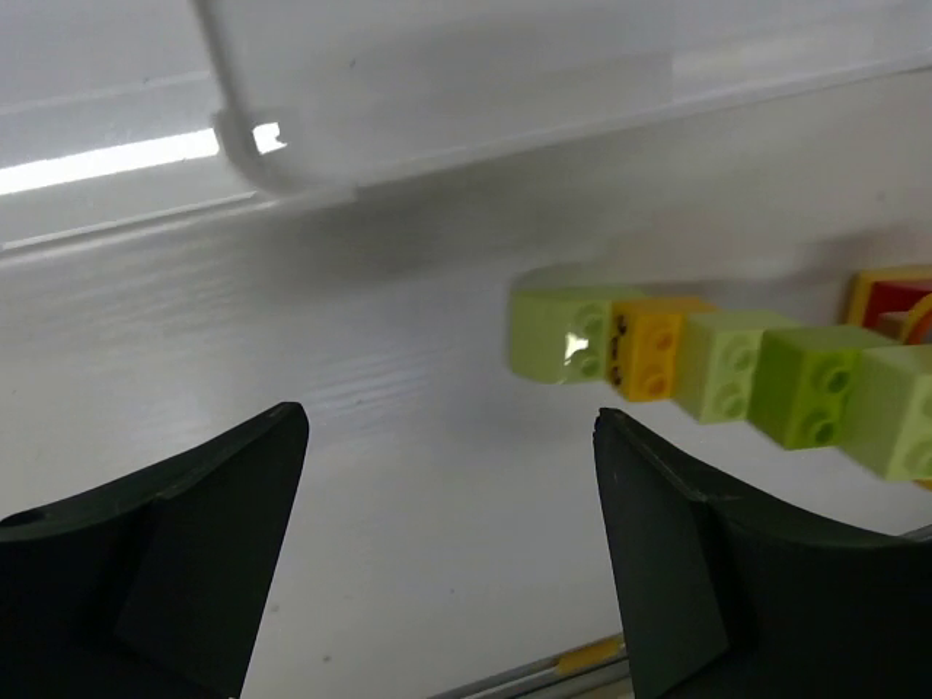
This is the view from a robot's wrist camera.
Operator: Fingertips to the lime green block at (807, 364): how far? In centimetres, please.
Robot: Looks like 10.3 centimetres.
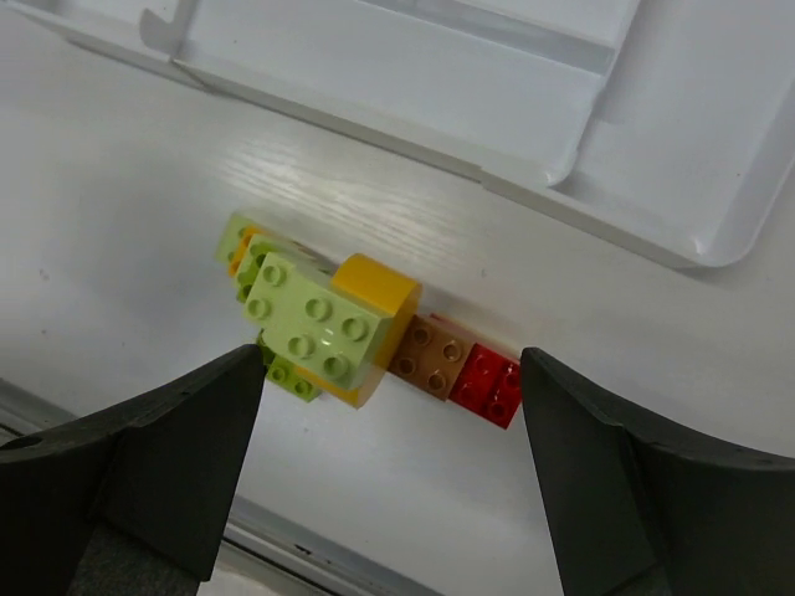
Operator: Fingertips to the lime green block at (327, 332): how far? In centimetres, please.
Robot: Looks like 4.0 centimetres.
